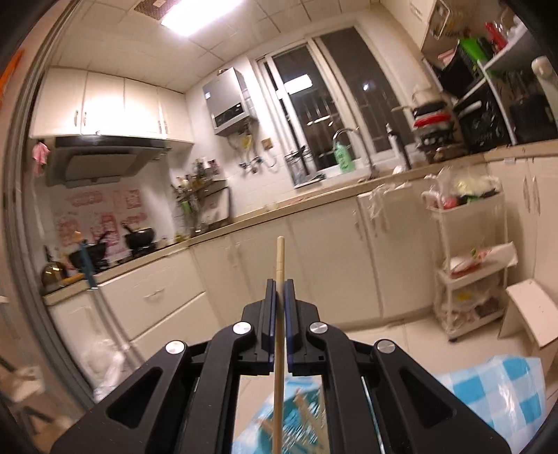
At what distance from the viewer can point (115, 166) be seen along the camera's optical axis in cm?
123.6

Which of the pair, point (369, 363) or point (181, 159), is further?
point (181, 159)

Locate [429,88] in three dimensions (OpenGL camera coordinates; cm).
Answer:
(94.1, 91.2, -86.6)

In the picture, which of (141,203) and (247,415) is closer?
(247,415)

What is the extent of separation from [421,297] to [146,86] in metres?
2.63

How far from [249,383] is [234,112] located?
73.31 inches

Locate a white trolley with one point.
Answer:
(467,265)

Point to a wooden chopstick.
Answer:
(279,254)

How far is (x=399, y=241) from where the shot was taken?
2.974ft

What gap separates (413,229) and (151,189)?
6.952 feet

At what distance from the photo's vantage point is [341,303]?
44.01 inches

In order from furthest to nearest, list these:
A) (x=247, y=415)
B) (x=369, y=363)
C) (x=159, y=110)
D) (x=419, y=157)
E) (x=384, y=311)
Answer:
(x=159, y=110) > (x=419, y=157) > (x=384, y=311) > (x=247, y=415) > (x=369, y=363)

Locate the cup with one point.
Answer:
(299, 415)

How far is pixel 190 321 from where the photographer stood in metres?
1.25

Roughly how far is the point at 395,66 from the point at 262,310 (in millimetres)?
1971

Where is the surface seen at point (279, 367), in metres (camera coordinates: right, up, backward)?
(0.000, -0.074, -0.103)

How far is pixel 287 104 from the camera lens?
5.308 feet

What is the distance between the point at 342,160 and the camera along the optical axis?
4.908 ft

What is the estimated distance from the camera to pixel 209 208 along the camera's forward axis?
1822 mm

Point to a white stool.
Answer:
[533,314]

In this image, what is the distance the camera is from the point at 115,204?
139.7 centimetres
